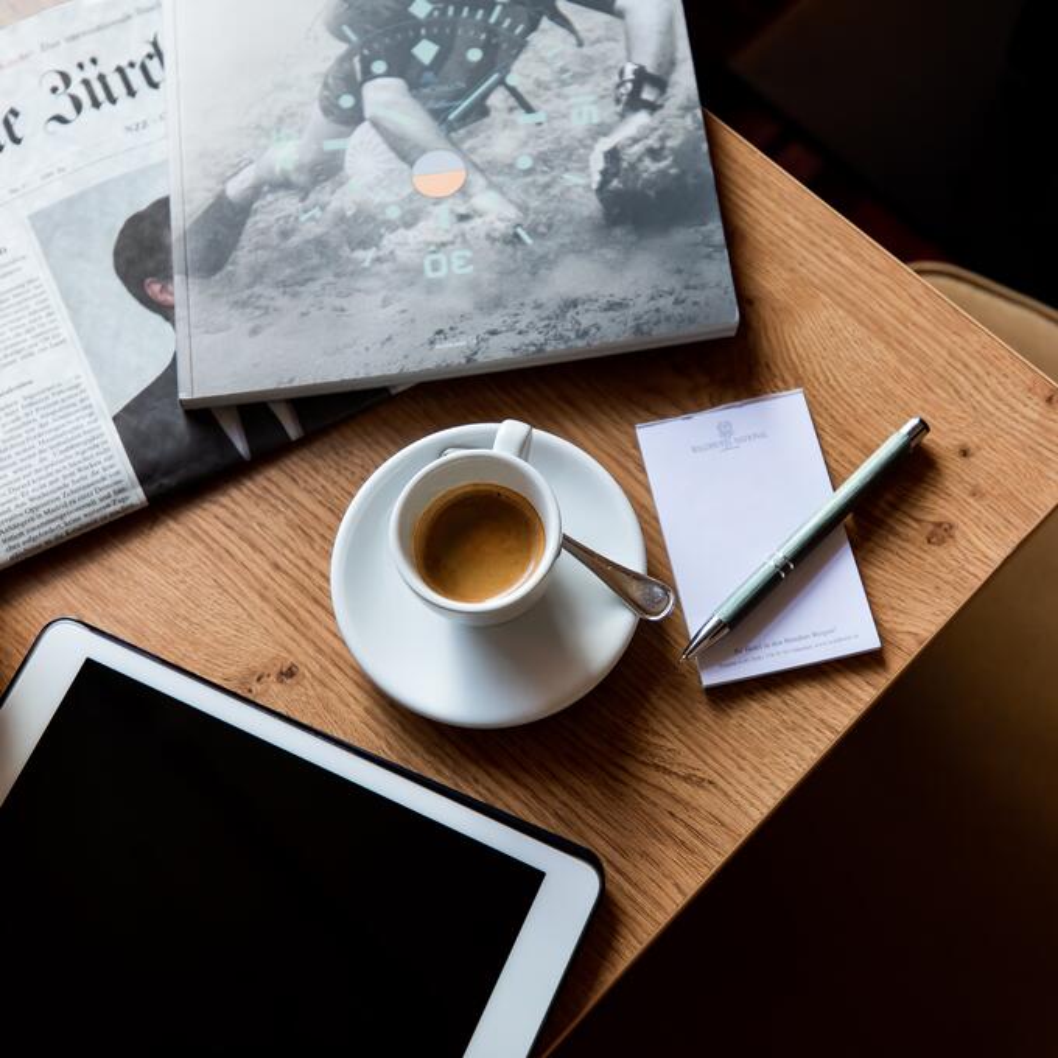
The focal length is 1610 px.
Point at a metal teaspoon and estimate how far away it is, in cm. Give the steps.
Location: (618, 576)
Edges: (444, 451), (668, 613)
Apparent size = sqrt((668 - 444)**2 + (613 - 451)**2) = 276 px
Physical size ~ 10.6 cm
Distance from the camera = focal length * physical size / apparent size = 1610 * 10.6 / 276 = 61.8 cm
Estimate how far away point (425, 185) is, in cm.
66.4
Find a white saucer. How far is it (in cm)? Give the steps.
Location: (503, 651)
Edges: (341, 629), (643, 567)
Apparent size = sqrt((643 - 341)**2 + (629 - 567)**2) = 308 px
Physical size ~ 12.0 cm
Distance from the camera = focal length * physical size / apparent size = 1610 * 12.0 / 308 = 62.7 cm
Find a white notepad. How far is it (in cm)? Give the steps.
Location: (747, 523)
Edges: (707, 411), (803, 663)
Apparent size = sqrt((803 - 707)**2 + (663 - 411)**2) = 270 px
Physical size ~ 10.8 cm
Distance from the camera = focal length * physical size / apparent size = 1610 * 10.8 / 270 = 64.4 cm
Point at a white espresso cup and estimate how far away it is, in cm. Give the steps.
Location: (462, 476)
Edges: (455, 620), (507, 420)
Apparent size = sqrt((507 - 455)**2 + (620 - 420)**2) = 207 px
Physical size ~ 7.7 cm
Distance from the camera = focal length * physical size / apparent size = 1610 * 7.7 / 207 = 59.9 cm
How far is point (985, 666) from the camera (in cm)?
81.0
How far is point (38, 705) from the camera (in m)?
0.619
